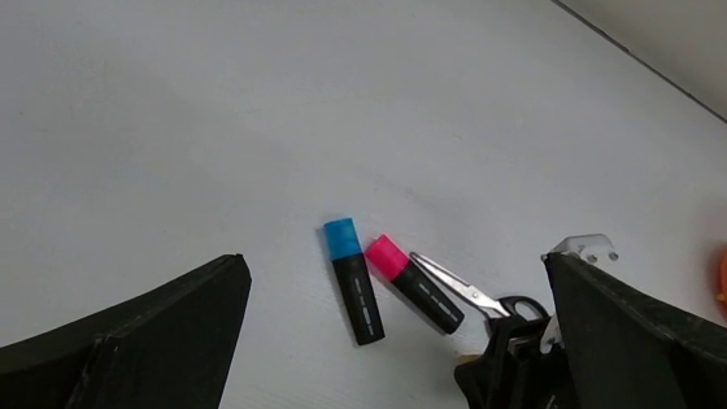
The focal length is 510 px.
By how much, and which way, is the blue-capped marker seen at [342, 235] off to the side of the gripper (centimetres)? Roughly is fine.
6cm left
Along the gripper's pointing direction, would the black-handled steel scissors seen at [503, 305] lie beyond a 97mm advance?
yes
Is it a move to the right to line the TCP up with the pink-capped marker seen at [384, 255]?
no
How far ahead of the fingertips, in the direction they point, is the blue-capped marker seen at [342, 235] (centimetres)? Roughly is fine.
17cm
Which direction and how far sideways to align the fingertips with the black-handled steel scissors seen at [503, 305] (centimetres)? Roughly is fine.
9cm right
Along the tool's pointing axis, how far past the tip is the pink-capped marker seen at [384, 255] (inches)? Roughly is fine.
6in
